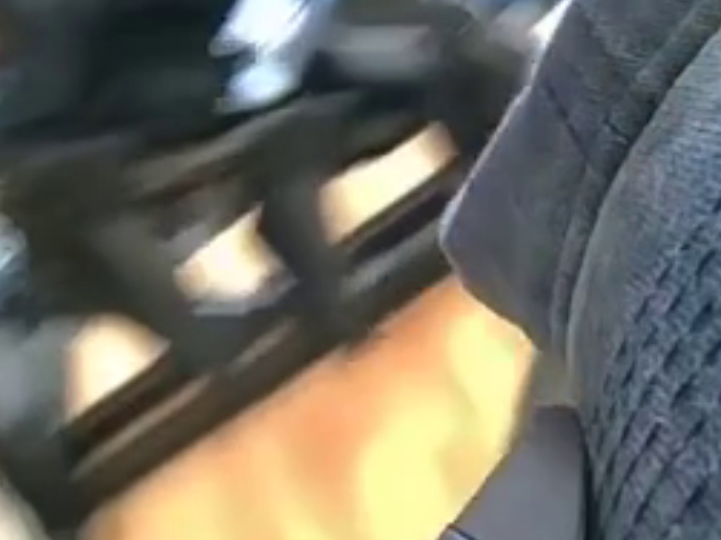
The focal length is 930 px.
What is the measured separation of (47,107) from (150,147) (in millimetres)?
29

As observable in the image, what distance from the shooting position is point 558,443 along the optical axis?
0.296 ft

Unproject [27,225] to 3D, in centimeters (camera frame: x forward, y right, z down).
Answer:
(26.6, -8.6, -1.1)

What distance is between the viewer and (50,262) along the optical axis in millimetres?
274

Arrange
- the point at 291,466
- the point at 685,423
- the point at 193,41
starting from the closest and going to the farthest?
the point at 685,423 → the point at 193,41 → the point at 291,466

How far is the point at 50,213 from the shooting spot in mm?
264

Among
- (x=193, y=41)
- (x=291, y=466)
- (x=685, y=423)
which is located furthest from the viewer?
(x=291, y=466)

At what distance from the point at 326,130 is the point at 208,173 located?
0.125ft

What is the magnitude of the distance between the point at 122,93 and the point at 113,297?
0.059m

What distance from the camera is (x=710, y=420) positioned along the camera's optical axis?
0.070 meters

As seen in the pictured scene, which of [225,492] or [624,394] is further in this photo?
[225,492]

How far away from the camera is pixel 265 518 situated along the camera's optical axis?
569 mm

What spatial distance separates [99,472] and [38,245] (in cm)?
41.7

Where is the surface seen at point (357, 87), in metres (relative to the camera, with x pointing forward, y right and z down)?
(0.312, 0.000, -0.059)

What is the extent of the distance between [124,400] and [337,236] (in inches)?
16.92

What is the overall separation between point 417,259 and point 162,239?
0.347m

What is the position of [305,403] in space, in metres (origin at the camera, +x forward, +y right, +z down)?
(0.613, -0.033, 0.086)

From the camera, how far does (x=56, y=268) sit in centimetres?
27.5

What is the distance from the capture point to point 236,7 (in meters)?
0.284

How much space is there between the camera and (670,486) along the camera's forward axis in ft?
0.235

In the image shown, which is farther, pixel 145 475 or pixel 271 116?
pixel 145 475

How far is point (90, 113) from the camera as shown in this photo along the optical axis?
28.1 centimetres

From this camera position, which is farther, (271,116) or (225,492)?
(225,492)
